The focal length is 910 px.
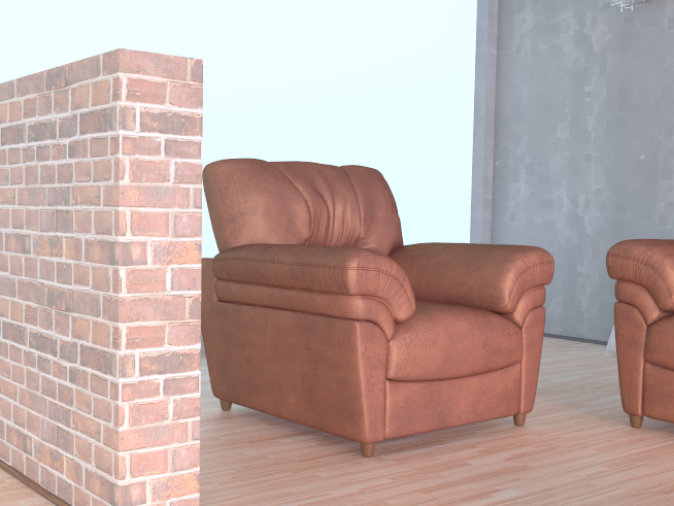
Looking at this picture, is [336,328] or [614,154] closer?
[336,328]

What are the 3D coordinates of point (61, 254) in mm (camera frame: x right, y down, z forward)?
(-655, 3, 2169)

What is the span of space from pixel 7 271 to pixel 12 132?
1.22 ft

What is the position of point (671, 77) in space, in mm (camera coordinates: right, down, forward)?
(1792, -937, 4942)

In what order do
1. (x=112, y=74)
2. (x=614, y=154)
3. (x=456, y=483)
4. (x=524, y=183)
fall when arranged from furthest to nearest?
(x=524, y=183)
(x=614, y=154)
(x=456, y=483)
(x=112, y=74)

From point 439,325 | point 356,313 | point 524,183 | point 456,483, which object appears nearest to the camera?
point 456,483

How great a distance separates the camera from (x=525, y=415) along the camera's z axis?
10.3 feet

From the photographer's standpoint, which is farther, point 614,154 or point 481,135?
point 481,135

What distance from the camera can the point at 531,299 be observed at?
311 cm

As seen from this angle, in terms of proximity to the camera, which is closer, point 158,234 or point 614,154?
point 158,234

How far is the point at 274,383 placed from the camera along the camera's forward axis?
2.99m

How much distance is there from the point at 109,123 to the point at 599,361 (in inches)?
132

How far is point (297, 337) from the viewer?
2844 millimetres

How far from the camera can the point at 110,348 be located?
1.96 m

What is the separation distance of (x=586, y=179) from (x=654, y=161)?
448 mm

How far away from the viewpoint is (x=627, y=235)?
5.16 meters

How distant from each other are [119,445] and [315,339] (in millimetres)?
935

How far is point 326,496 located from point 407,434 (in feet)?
1.70

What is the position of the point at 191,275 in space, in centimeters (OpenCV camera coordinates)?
(-33, 5, 203)

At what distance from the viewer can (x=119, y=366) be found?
1.93 meters

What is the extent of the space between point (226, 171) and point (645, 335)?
156 cm

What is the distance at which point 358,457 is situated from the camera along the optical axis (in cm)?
271

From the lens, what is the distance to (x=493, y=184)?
593 cm
